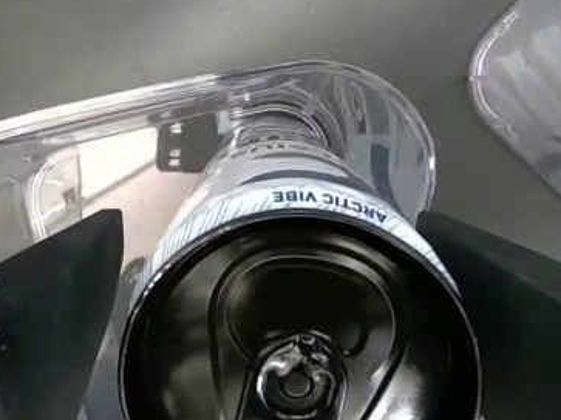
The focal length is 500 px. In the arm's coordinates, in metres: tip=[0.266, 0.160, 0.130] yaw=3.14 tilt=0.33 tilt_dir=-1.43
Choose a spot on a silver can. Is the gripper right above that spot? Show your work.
Silver can: pixel (303, 314)
Going straight down, the gripper lands at: (268, 236)
Error right in the picture ≈ 0.004 m
Error up in the picture ≈ -0.004 m
Picture right, in the arm's axes = (cos(yaw), sin(yaw)) = (cos(3.14), sin(3.14)) = (-1.000, 0.002)
Picture up, in the arm's axes = (-sin(yaw), cos(yaw)) = (-0.002, -1.000)
Move = error right × picture right + error up × picture up = 0.004 × (-1.000, 0.002) + (-0.004) × (-0.002, -1.000) = (-0.004, 0.004) m
Target = tip + move = (0.266, 0.160) + (-0.004, 0.004) = (0.262, 0.164) m
Length of the move = √((-0.004)² + 0.004²) = 0.006 m
Lined up (within 0.02 m)? 0.006 < 0.02, so yes
